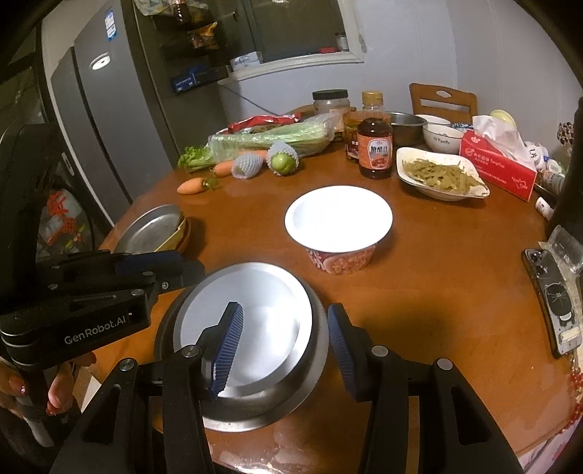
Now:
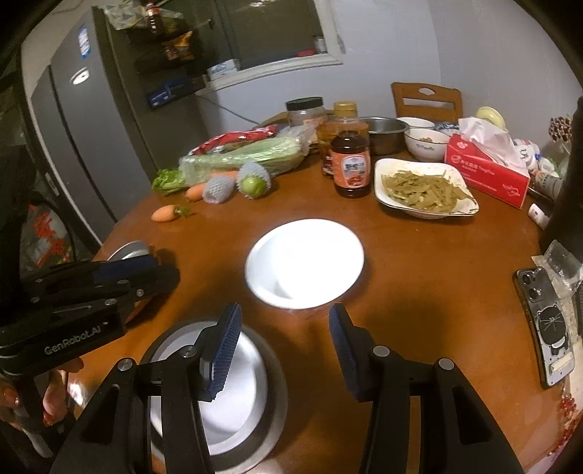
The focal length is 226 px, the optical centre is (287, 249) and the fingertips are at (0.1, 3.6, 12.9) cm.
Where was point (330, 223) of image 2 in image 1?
[360, 189]
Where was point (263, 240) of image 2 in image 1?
[294, 206]
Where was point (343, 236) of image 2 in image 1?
[372, 200]
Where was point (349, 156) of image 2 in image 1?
[374, 139]
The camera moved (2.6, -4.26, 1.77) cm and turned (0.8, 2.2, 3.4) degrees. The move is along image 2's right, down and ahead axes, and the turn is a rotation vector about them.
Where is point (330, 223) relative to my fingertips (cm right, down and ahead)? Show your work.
Same point in image 1: (360, 189)
Lens distortion: too large to triangulate
Estimated depth ≈ 23.2 cm
Right of the camera = (x − centre x) × depth / focal length = (330 − 287) × 23.2 / 226 = 4.4 cm
Down from the camera = (y − centre y) × depth / focal length = (223 − 249) × 23.2 / 226 = -2.7 cm
Offset = (right, down, depth) − fingertips = (4.4, -2.7, 23.2) − (0.1, 3.6, 12.9) = (4.3, -6.3, 10.3) cm
Is that point where the fingertips would close? no
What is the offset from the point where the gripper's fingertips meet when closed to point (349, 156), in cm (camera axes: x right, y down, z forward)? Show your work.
Same point in image 1: (374, 139)
Lens distortion: too large to triangulate
Estimated depth ≈ 29.8 cm
Right of the camera ≈ 8.9 cm
Down from the camera ≈ -13.4 cm
Offset = (right, down, depth) − fingertips = (8.9, -13.4, 29.8) − (0.1, 3.6, 12.9) = (8.8, -17.0, 16.9) cm
Is that point where the fingertips would close? no
